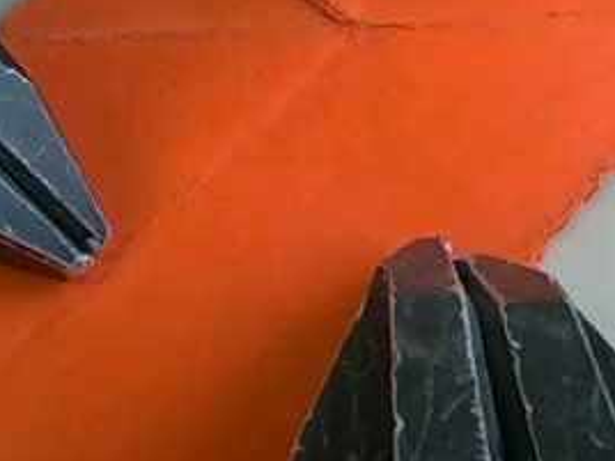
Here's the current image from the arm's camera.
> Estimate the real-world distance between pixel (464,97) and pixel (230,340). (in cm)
4.4 centimeters
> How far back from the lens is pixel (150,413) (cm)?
9.9 centimeters
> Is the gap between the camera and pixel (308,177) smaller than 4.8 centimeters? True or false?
False
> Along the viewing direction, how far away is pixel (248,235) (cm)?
10.8 centimeters
